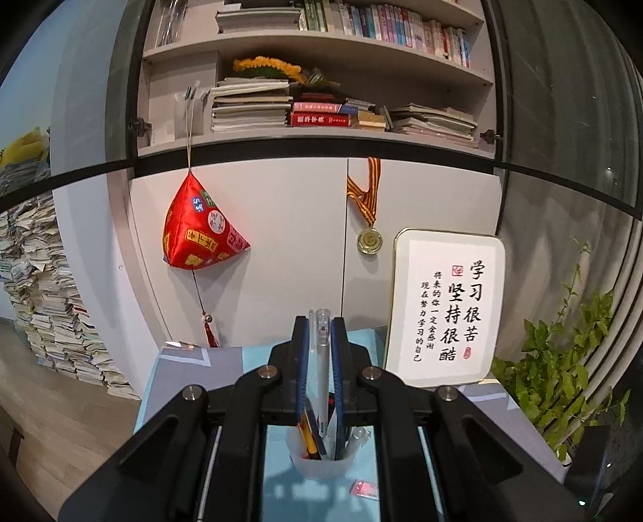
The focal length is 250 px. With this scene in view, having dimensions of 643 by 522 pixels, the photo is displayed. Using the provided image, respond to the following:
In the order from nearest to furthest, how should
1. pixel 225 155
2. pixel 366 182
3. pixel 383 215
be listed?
pixel 225 155 → pixel 366 182 → pixel 383 215

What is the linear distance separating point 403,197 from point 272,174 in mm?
318

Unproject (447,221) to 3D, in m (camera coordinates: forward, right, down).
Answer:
(0.629, 0.351, -0.115)

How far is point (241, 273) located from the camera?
1.890 ft

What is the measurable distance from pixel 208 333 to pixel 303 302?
259 millimetres

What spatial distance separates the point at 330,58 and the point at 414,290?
662 millimetres

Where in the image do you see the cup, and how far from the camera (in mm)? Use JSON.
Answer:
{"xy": [322, 462], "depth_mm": 164}

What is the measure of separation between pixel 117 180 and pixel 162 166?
11.5 cm

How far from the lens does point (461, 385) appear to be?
0.32 meters

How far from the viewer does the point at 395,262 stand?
32.8cm

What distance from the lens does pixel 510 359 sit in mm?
671

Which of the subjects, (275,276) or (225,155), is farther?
(275,276)

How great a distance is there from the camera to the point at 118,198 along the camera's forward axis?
0.40 metres

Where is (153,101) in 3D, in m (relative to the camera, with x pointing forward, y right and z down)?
(0.418, -0.437, -0.415)

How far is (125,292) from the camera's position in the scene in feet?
1.52

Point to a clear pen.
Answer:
[322, 361]

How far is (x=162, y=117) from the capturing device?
1.459 feet

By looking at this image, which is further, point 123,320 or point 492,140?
point 492,140

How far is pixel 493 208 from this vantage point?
0.64 m
